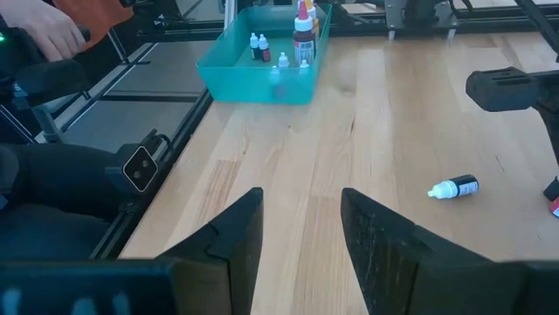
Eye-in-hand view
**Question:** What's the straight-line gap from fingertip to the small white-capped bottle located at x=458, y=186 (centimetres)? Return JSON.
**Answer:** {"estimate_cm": 24.8}

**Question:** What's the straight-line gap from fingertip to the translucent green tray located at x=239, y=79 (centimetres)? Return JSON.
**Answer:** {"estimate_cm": 35.3}

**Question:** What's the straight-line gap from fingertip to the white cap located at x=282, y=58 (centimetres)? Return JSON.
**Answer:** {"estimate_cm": 39.8}

